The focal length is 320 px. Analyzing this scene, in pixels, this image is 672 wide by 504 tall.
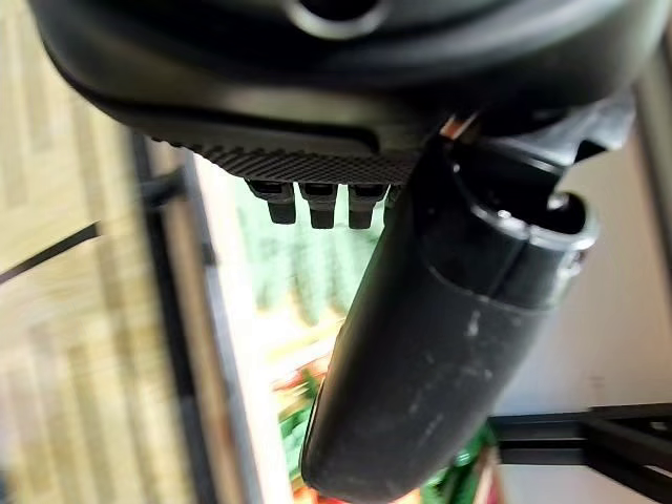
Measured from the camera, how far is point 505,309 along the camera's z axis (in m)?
0.053

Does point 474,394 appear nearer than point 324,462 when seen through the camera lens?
Yes

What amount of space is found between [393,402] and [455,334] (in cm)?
2.0

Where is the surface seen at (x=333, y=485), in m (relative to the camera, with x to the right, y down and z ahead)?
(-0.005, 0.061, 0.088)

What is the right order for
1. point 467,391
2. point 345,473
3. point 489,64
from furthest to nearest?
1. point 345,473
2. point 467,391
3. point 489,64

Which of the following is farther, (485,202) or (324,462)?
(324,462)

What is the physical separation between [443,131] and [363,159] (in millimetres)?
18

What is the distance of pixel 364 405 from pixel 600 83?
0.215 feet

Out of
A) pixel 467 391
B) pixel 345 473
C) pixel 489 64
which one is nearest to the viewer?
pixel 489 64

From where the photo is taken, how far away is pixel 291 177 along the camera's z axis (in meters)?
0.088

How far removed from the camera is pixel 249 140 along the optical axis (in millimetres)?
56

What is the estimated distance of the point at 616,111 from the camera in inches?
1.84

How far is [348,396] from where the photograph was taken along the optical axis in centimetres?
6.8

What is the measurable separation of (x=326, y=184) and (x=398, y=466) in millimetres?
82

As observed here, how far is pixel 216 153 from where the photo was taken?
6.6 cm

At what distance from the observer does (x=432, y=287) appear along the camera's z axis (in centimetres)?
5.3

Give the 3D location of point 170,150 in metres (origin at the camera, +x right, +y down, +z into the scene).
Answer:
(-0.149, -0.094, 0.263)

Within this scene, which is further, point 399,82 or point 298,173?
point 298,173

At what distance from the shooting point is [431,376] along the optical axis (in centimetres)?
6.0

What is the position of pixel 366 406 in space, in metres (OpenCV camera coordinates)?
(0.003, 0.029, 0.066)

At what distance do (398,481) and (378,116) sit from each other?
8.3cm

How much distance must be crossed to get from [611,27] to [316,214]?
127 millimetres

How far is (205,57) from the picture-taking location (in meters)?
0.039
